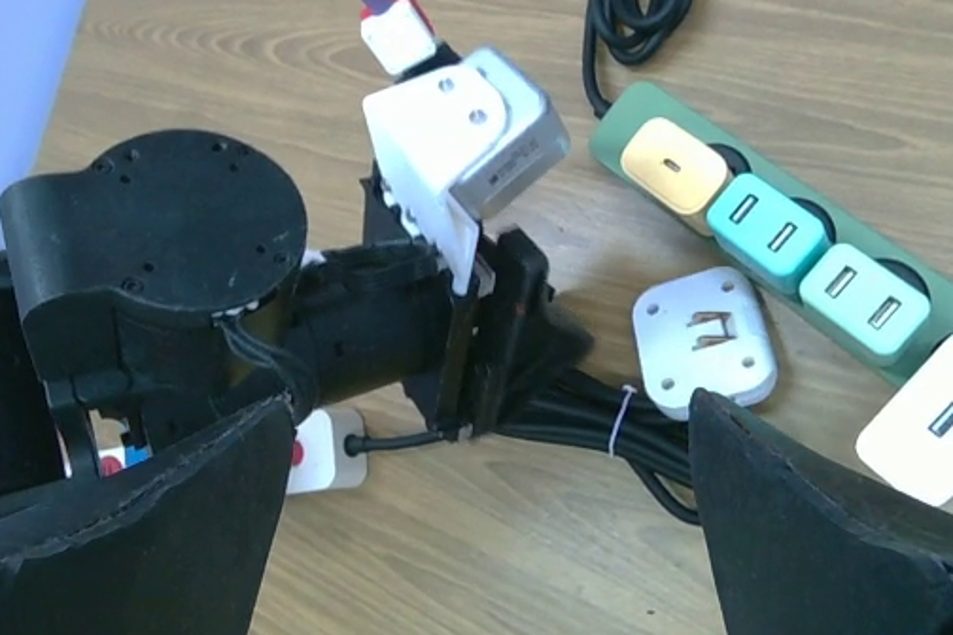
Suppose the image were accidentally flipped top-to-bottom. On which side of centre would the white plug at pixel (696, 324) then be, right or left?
right
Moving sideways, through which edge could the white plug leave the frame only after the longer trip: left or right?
left
